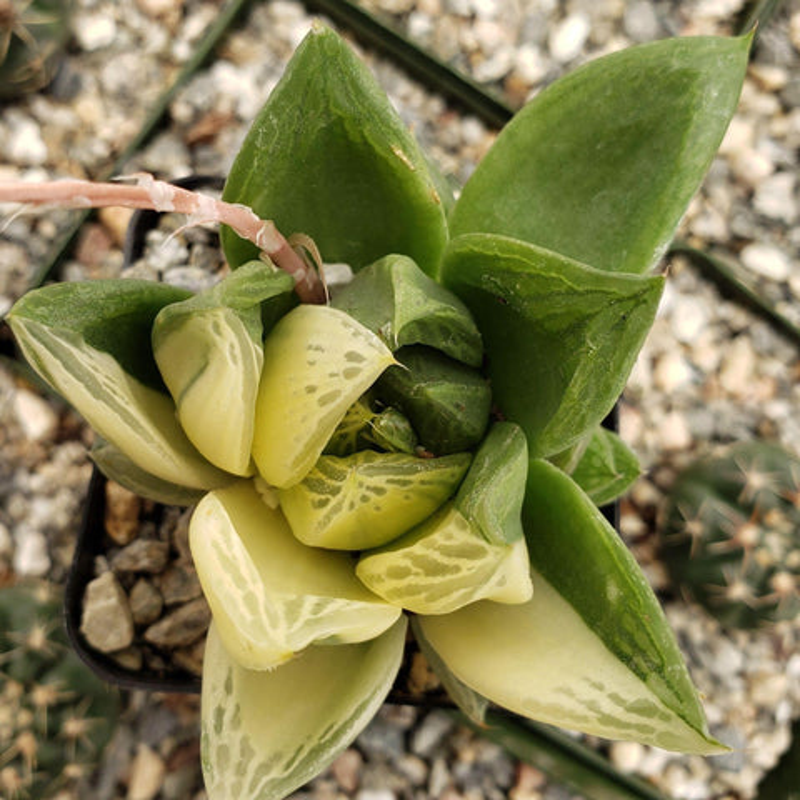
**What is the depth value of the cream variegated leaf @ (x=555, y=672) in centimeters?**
13.7

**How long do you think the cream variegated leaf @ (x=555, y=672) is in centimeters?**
3.3

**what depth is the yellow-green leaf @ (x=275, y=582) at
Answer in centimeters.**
13.3

